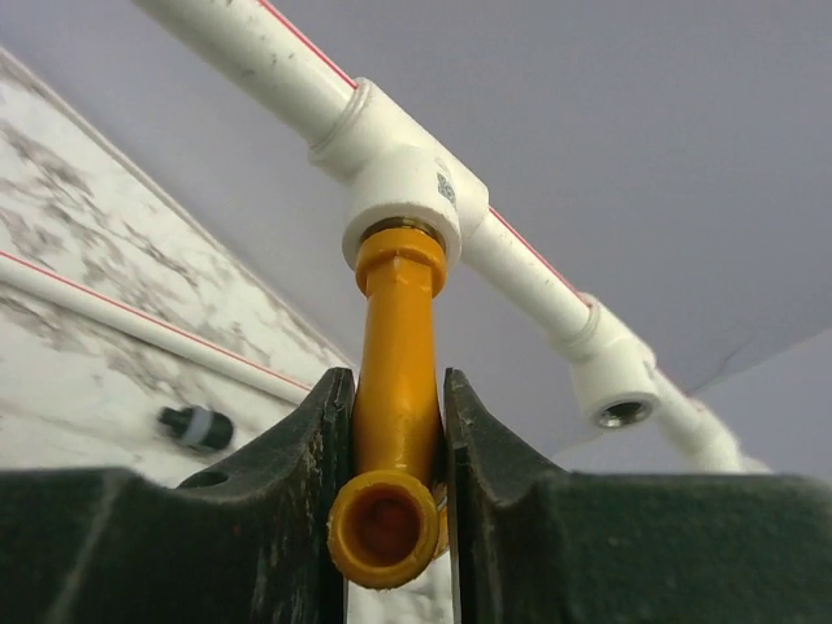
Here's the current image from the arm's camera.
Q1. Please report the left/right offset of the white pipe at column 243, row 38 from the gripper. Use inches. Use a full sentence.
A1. The sideways correction needed to align the end effector with the white pipe at column 243, row 38 is 1.7 in left.

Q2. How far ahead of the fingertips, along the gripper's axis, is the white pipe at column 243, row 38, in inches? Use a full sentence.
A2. Along the tool axis, the white pipe at column 243, row 38 sits beyond the tool tip by 2.7 in.

